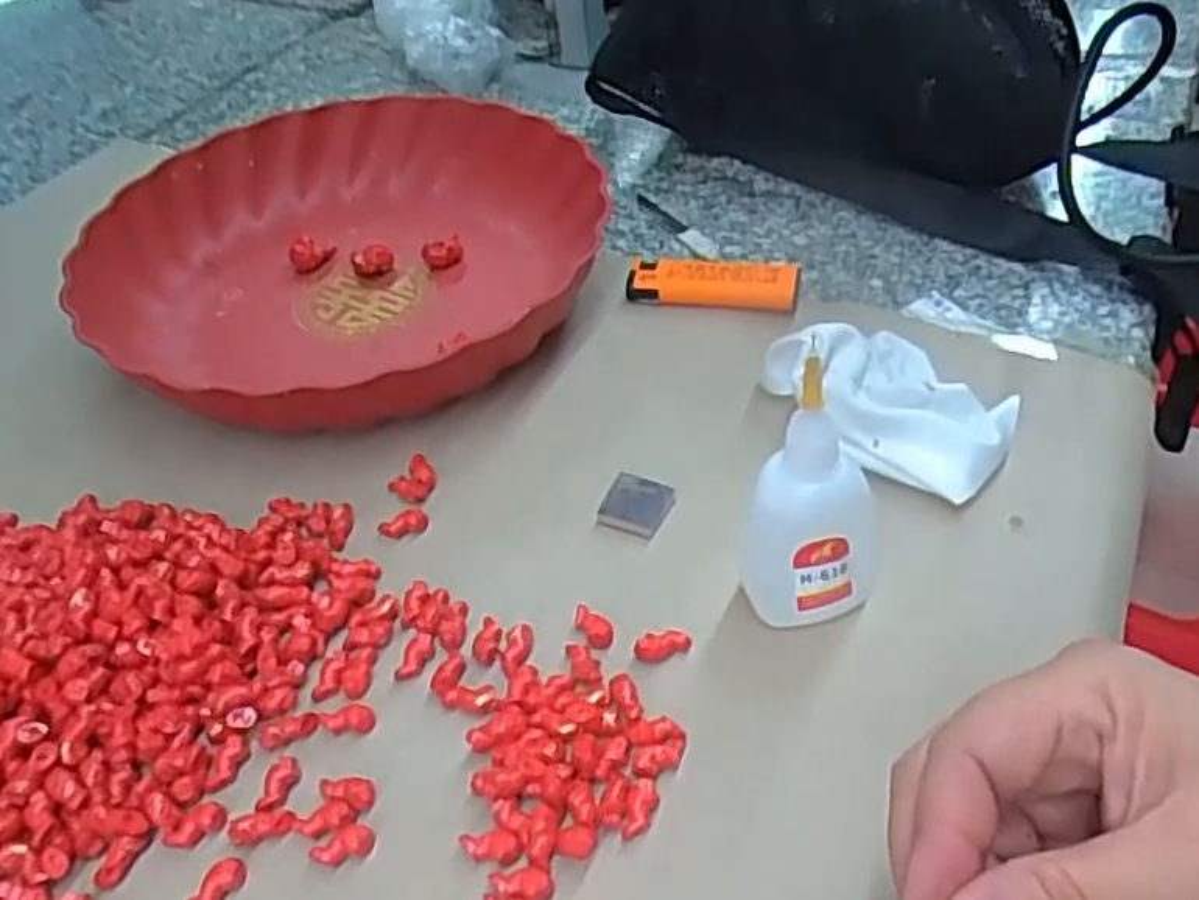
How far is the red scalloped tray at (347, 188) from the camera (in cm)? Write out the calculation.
Edge pixels: (59, 302), (609, 185)
Real size: about 27.7 cm
Size in pixels = sqrt((609 - 59)^2 + (302 - 185)^2) = 562 px
Focal length: about 1000 px
Distance = focal length * real size / size in pixels = 1000 * 27.7 / 562 = 49.3 cm
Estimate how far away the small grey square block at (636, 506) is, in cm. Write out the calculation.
Edge pixels: (604, 495), (667, 515)
Real size: about 2.5 cm
Size in pixels = sqrt((667 - 604)^2 + (515 - 495)^2) = 66 px
Distance = focal length * real size / size in pixels = 1000 * 2.5 / 66 = 37.9 cm
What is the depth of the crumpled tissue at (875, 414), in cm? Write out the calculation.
Edge pixels: (769, 345), (1003, 462)
Real size: about 10.3 cm
Size in pixels = sqrt((1003 - 769)^2 + (462 - 345)^2) = 262 px
Distance = focal length * real size / size in pixels = 1000 * 10.3 / 262 = 39.3 cm
